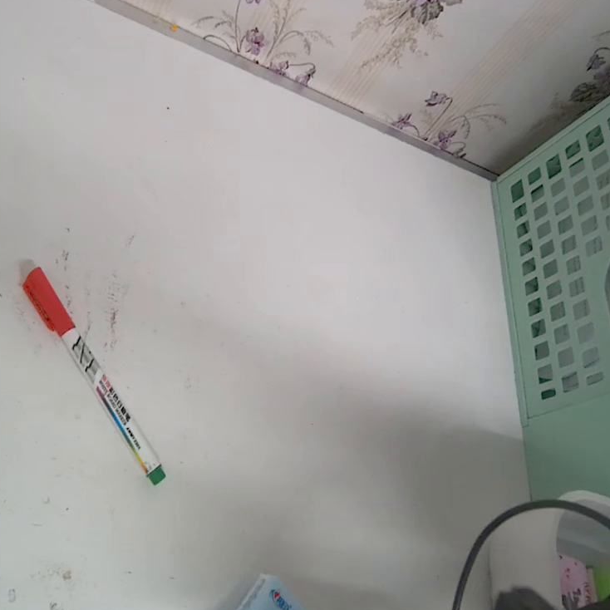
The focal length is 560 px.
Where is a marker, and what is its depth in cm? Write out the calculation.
Location: (37, 285)
Edge pixels: (29, 274), (158, 483)
Apparent size = sqrt((158 - 29)^2 + (483 - 274)^2) = 246 px
Physical size: about 14.1 cm
Distance from the camera = focal length * physical size / apparent size = 560 * 14.1 / 246 = 32.1 cm
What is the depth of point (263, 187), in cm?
46.4
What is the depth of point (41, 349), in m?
0.337
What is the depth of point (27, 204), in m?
0.369
